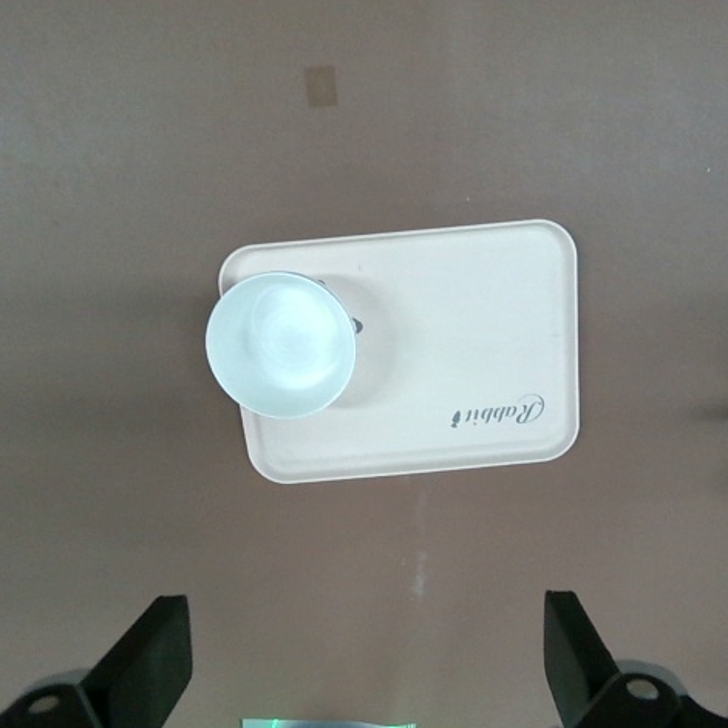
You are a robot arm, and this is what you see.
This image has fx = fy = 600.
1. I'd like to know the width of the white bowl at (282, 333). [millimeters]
about 118 millimetres
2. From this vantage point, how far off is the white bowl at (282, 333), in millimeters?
about 516 millimetres
